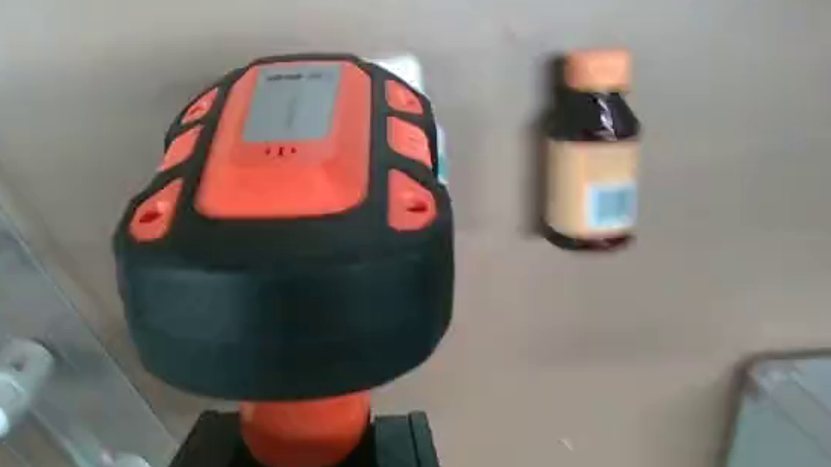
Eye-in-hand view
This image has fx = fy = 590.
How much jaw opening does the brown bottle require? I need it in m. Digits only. 0.043
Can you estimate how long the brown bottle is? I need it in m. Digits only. 0.099
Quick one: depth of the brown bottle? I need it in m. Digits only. 0.286
